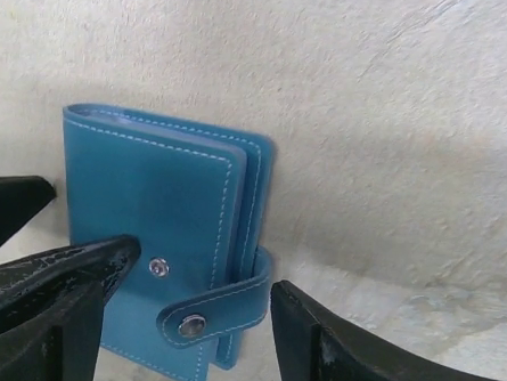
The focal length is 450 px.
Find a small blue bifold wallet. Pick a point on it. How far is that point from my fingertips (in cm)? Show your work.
Where the fingertips would meet: at (186, 289), depth ≈ 15.0 cm
Small blue bifold wallet: at (178, 184), depth ≈ 15.1 cm
Ahead = object depth - fingertip depth = 15.1 - 15.0 = 0.1 cm
Right of the fingertips ≈ -0.3 cm
Down from the fingertips ≈ -3.5 cm
Straight-line distance = √(ahead² + right² + down²) = √(0.1² + (-0.3)² + (-3.5)²) = 3.5 cm
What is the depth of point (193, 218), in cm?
15.4
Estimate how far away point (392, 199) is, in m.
0.142
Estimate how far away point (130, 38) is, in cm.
15.7
